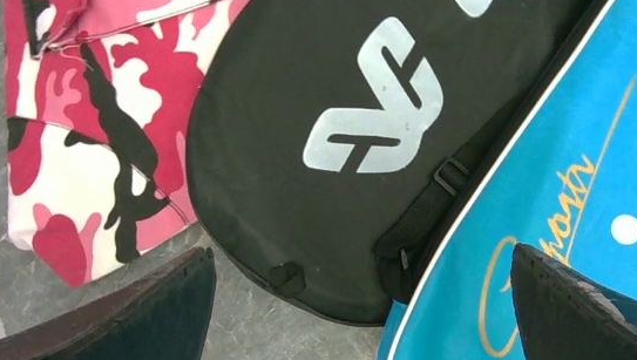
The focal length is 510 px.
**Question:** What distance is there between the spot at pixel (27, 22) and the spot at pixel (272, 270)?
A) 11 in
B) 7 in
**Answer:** A

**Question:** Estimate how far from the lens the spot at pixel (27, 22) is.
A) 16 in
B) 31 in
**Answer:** A

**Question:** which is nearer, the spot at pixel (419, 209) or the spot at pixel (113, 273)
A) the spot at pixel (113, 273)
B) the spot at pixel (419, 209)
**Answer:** B

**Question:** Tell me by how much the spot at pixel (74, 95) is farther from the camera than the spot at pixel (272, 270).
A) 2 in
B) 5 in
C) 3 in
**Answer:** C

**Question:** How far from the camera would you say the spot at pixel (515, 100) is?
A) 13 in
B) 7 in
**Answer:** A

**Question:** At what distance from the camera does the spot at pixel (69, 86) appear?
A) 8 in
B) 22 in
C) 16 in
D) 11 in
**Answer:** C

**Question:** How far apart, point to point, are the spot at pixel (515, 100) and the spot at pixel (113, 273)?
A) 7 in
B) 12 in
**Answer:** B

